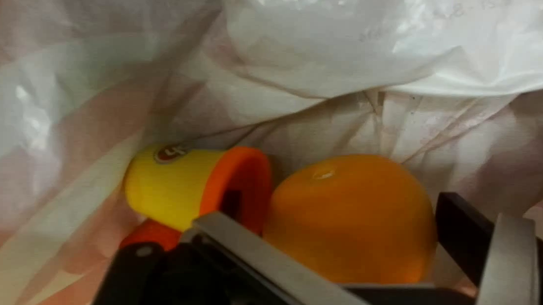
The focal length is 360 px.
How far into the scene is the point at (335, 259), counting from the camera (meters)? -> around 0.137m
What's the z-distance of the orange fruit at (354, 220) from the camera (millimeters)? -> around 141mm
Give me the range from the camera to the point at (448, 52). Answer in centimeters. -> around 15.9cm
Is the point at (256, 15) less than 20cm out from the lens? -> yes
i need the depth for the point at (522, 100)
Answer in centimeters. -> around 17.5cm
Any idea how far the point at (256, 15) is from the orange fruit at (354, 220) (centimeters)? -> around 9.8cm
